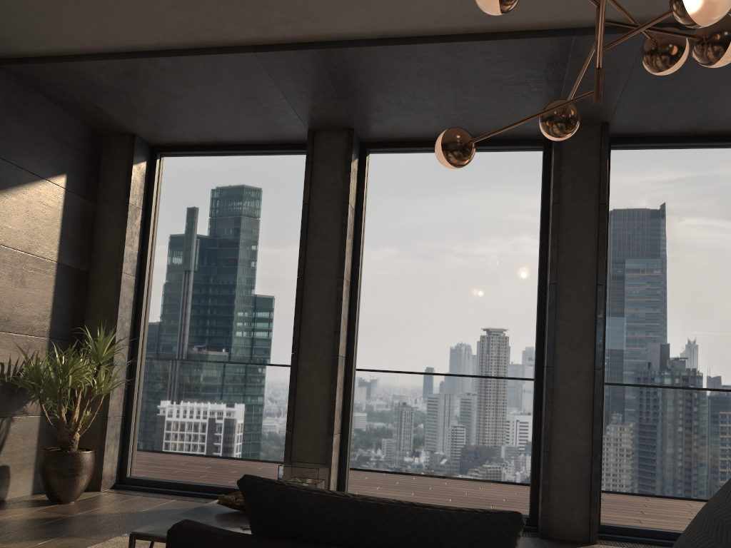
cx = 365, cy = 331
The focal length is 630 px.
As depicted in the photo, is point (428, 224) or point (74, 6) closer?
point (74, 6)

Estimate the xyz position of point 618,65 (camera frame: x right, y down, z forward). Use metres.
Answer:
(1.53, -1.62, 3.82)

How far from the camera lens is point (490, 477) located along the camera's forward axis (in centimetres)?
480

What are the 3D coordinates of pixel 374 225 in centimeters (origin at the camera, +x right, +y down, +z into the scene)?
(7, -88, 519)

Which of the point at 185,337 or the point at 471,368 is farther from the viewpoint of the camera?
the point at 185,337

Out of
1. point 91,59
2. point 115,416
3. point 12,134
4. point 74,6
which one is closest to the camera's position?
point 74,6

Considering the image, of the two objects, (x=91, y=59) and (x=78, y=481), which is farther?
(x=78, y=481)

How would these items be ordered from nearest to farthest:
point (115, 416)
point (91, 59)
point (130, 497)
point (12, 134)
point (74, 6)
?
point (74, 6), point (91, 59), point (12, 134), point (130, 497), point (115, 416)

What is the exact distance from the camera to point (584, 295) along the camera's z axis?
4.54 metres

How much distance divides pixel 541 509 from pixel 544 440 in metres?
0.48

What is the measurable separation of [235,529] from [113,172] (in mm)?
3835

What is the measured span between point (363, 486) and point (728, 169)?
3662 millimetres

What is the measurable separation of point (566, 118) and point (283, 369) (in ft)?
10.1

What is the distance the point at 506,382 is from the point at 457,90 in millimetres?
2157

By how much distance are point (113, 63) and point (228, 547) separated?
4018 millimetres

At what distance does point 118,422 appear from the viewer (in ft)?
17.4

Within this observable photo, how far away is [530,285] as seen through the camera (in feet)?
16.0

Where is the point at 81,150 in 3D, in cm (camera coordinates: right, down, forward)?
(-235, -150, 521)

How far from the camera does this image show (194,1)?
353 cm

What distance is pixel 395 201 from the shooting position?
5170 millimetres

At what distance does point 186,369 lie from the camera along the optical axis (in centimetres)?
539

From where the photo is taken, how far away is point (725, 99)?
4154mm

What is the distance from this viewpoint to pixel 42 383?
462 cm
